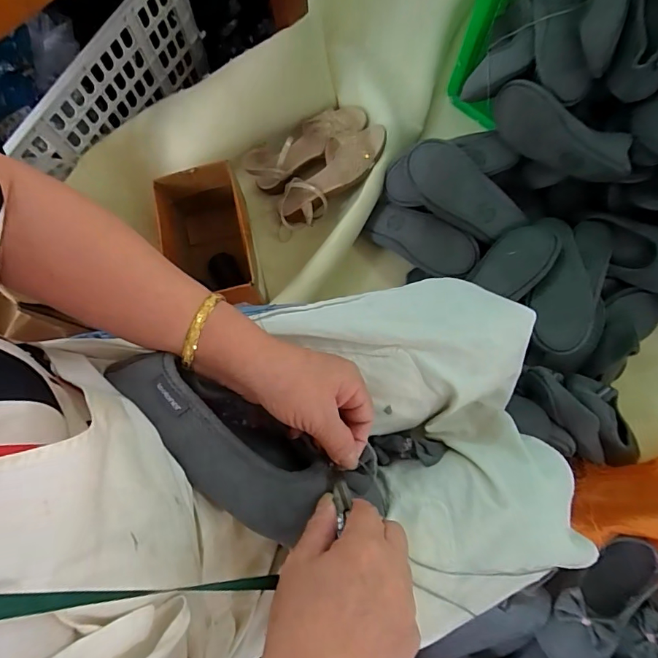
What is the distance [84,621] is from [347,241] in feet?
2.32

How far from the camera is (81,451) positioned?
0.19 meters

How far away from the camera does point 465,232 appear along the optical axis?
76.0 centimetres

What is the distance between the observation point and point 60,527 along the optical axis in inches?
7.33

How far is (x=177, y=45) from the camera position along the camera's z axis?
2.696ft

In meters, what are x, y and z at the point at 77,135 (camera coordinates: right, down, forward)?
(-0.421, -0.325, 0.730)

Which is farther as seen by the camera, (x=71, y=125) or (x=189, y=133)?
(x=189, y=133)

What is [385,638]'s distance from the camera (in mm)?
241

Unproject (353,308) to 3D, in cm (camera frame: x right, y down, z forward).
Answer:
(2.3, -2.0, 41.0)

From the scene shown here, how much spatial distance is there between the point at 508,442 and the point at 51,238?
413 mm

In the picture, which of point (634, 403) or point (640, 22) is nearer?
point (640, 22)

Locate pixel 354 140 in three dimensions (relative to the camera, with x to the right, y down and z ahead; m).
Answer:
(0.047, -0.339, 0.783)

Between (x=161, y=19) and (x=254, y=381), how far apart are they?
76.9 centimetres

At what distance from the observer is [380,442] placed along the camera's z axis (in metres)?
0.43

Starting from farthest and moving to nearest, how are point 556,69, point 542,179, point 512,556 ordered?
1. point 542,179
2. point 556,69
3. point 512,556

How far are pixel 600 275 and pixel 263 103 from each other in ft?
2.22

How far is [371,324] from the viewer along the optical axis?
39.0 cm

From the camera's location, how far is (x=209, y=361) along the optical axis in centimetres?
30.9

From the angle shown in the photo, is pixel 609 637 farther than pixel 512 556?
Yes

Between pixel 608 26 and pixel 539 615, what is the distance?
0.83 m

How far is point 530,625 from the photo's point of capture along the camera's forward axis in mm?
594

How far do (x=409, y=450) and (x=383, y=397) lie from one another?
0.08 metres

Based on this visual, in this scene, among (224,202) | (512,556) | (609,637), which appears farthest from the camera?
(224,202)
